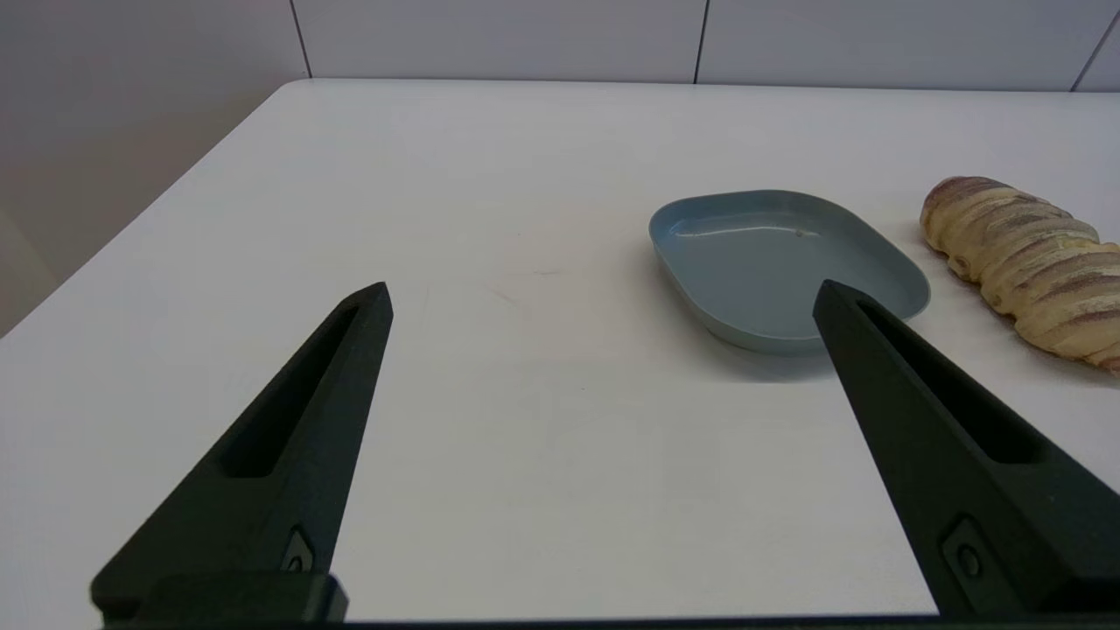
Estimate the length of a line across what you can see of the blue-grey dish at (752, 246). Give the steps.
Physical span ~ 12.6 cm
Opposite edges: (674, 281), (911, 261)
Span in the image = sqrt((911 - 674)**2 + (281 - 261)**2) = 238 px
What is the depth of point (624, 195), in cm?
40.9
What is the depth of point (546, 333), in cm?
29.4
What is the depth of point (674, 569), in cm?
19.9
